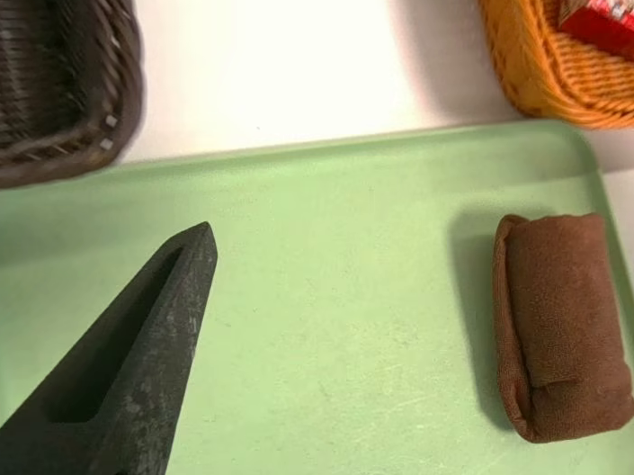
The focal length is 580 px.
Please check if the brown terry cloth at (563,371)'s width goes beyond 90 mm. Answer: no
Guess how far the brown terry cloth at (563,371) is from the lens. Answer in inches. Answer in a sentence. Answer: The brown terry cloth at (563,371) has a depth from the camera of 12.6 in.
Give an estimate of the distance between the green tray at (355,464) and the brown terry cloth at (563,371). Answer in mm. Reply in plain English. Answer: Straight-line distance, the green tray at (355,464) to the brown terry cloth at (563,371): 128 mm.
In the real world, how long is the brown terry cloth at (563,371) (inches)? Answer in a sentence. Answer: Tip to tip, the brown terry cloth at (563,371) measures about 4.9 in.
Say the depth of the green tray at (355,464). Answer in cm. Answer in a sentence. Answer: The camera sees the green tray at (355,464) at a depth of 32.9 cm.
